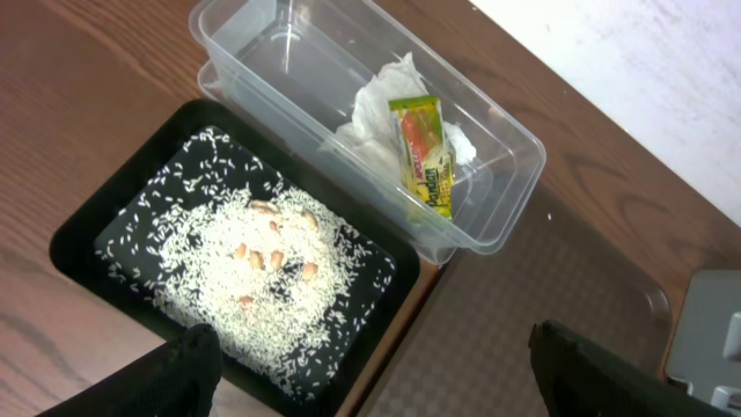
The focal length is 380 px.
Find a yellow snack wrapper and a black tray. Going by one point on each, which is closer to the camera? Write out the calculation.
Yellow snack wrapper: pixel (428, 155), depth ≈ 39.7 cm
Black tray: pixel (96, 224), depth ≈ 32.9 cm
Depths: 32.9 < 39.7
Closer: black tray
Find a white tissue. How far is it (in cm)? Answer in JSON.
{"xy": [366, 134], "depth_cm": 40.5}
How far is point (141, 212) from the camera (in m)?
0.345
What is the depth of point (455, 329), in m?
0.409
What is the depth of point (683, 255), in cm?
53.3
